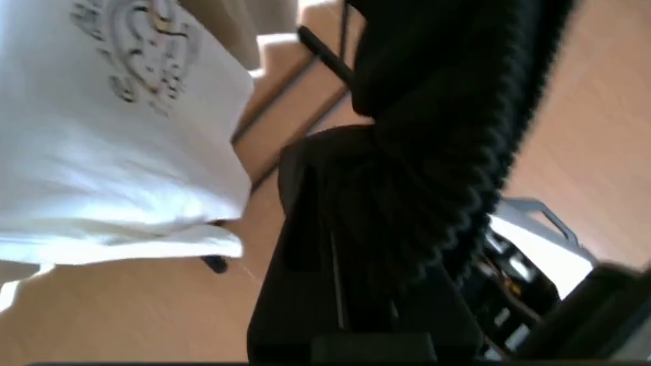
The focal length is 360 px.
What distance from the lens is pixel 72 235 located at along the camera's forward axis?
0.781 ft

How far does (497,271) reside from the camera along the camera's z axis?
1.011 m

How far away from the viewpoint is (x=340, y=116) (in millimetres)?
1204

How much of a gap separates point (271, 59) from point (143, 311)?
37.83 inches

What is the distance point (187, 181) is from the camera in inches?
17.76

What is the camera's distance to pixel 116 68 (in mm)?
378

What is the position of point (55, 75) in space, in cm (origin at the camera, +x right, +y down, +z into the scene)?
(-21.5, -8.5, 27.4)

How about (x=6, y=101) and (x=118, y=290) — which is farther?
(x=118, y=290)

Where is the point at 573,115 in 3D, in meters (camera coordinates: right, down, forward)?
(0.833, -0.228, 1.210)

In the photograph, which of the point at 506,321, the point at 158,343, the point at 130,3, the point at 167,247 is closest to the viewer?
the point at 167,247

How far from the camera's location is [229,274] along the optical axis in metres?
1.179

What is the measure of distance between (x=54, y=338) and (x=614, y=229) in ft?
6.160

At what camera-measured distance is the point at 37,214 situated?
216 mm

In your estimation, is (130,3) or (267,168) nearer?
(130,3)

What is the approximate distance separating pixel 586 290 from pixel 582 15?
1241mm

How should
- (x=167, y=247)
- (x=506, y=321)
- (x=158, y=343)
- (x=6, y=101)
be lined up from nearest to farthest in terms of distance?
(x=6, y=101) → (x=167, y=247) → (x=506, y=321) → (x=158, y=343)

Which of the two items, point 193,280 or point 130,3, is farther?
point 193,280

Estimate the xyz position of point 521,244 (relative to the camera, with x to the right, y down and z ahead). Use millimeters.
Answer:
(486, 152, 899)

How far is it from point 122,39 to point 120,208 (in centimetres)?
23.3

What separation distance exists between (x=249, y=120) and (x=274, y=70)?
0.198m

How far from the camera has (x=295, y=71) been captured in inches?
48.30

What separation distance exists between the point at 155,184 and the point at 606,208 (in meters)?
1.352

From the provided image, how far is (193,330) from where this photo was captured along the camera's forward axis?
116.6 cm
